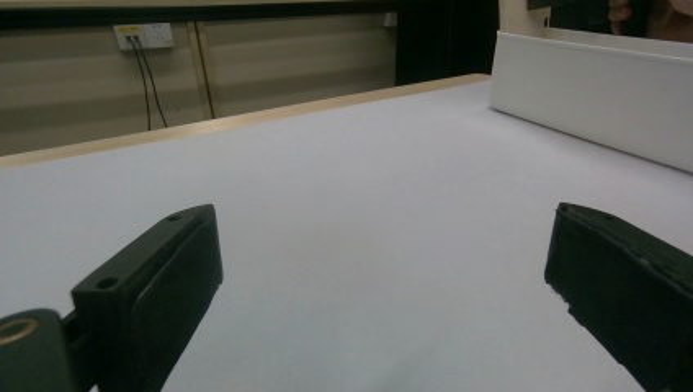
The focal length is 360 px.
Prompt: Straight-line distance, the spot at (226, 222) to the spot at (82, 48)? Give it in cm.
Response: Approximately 124.6 cm.

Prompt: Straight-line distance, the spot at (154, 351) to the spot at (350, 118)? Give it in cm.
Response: Approximately 38.4 cm.

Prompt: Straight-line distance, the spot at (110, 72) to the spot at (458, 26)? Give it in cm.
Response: Approximately 125.8 cm.

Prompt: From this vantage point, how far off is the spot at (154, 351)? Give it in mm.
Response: Approximately 66 mm.

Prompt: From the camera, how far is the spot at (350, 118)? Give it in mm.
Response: Approximately 428 mm.

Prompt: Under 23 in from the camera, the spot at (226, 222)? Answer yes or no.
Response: Yes.

